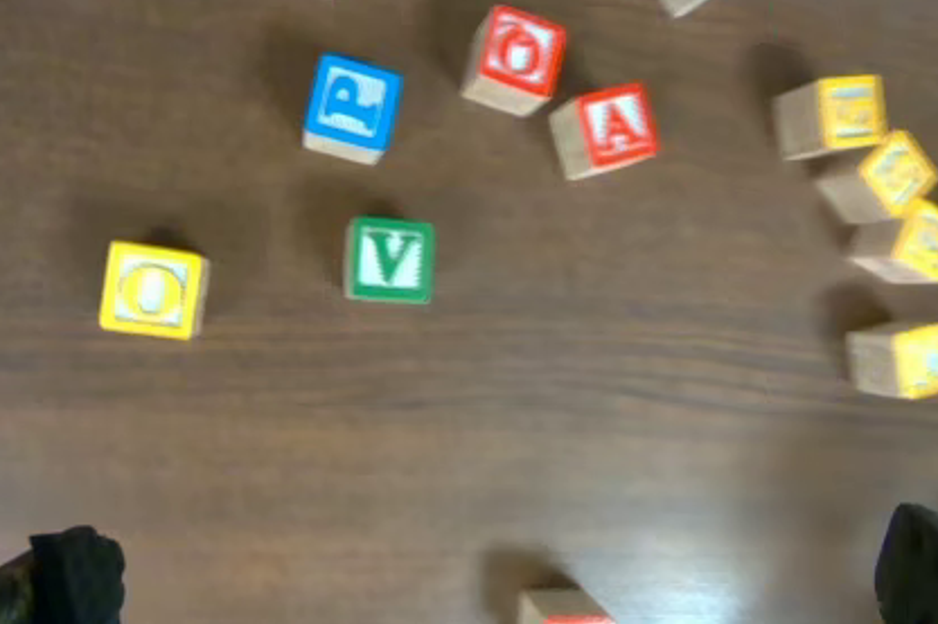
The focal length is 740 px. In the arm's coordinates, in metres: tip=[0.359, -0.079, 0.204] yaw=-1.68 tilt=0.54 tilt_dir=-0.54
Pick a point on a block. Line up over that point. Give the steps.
Block: at (156, 278)
Where the gripper would land: (349, 401)
Gap right in the image: about -0.070 m
Gap up in the image: about 0.048 m
Image right, in the arm's axes = (cos(yaw), sin(yaw)) = (cos(-1.68), sin(-1.68)) = (-0.109, -0.994)
Image up, in the arm's axes = (-sin(yaw), cos(yaw)) = (0.994, -0.109)
Move = gap right * image right + gap up * image up = -0.070 * (-0.109, -0.994) + 0.048 * (0.994, -0.109) = (0.055, 0.064) m
New position = tip + move = (0.359, -0.079) + (0.055, 0.064) = (0.414, -0.015) m
Length of the move = sqrt(0.055^2 + 0.064^2) = 0.084 m
Lined up before moving (within 0.02 m)? 0.084 >= 0.02, so no
